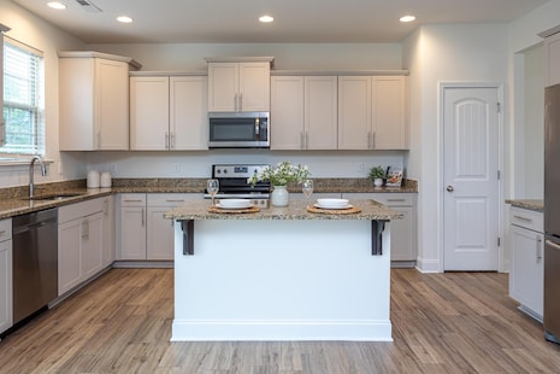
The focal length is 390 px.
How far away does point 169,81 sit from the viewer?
4.64 m

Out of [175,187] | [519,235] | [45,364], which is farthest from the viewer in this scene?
[175,187]

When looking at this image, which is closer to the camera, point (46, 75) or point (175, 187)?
point (46, 75)

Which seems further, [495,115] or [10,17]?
[495,115]

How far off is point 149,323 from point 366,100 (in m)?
3.25

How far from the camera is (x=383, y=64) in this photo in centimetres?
479

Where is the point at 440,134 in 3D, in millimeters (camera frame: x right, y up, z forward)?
(1734, 571, 4121)

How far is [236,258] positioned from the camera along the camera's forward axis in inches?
109

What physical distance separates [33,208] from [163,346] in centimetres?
141

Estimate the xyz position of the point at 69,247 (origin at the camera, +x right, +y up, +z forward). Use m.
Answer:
(-1.85, -0.52, 3.53)

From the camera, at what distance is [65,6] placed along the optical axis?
3.58 meters

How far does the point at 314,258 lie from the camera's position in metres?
2.76

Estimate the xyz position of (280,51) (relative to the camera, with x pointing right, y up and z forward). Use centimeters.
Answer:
(0, 172, 481)

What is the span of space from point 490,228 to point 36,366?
4.16m

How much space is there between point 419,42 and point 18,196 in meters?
4.28

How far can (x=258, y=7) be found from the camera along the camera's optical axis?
358 centimetres

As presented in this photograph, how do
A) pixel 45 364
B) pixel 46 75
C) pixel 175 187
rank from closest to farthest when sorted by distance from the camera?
pixel 45 364
pixel 46 75
pixel 175 187

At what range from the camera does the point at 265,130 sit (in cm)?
448

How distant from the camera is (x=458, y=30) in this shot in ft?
13.3

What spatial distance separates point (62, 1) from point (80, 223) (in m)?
2.02

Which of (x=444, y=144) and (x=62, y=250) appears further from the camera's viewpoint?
(x=444, y=144)

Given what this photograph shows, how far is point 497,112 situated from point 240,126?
2865mm

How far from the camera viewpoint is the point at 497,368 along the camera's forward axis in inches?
93.2
